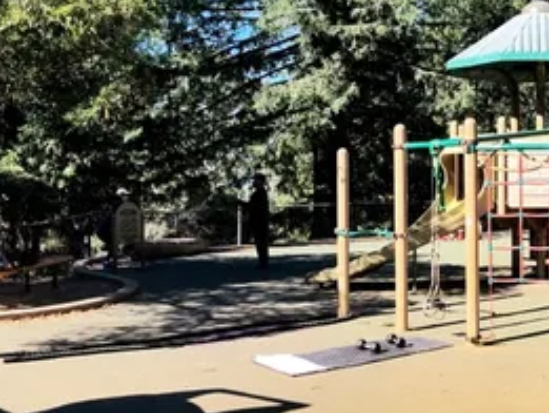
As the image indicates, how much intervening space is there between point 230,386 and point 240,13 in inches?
783

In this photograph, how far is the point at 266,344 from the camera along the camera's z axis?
11.4 m

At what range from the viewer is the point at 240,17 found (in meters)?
27.7

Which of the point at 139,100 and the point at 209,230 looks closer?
the point at 139,100

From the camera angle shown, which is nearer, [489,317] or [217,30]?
[489,317]

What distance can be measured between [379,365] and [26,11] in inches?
258

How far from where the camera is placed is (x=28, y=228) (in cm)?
2173

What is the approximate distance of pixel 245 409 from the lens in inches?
319

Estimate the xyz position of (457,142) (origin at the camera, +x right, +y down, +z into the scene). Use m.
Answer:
(1.96, -0.71, 11.91)

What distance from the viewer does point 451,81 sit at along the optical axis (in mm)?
30065

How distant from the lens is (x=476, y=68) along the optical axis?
61.8ft

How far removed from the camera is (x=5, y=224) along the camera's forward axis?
22.3m

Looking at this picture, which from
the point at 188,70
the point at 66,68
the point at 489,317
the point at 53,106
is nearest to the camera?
the point at 489,317

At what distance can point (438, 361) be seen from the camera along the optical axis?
10.3 m

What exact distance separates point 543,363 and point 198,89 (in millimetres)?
17772

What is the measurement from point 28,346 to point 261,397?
362cm

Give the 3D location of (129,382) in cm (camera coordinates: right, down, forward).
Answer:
(-128, 155, 920)

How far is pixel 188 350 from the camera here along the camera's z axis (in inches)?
431

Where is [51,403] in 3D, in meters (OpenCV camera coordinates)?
(-1.80, 1.59, 8.33)

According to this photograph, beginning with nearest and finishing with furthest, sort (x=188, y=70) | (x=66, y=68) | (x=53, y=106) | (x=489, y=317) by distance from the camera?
(x=489, y=317) < (x=66, y=68) < (x=53, y=106) < (x=188, y=70)

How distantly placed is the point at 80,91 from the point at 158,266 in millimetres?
4981

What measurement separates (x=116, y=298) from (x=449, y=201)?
18.5 ft

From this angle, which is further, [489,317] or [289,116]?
[289,116]
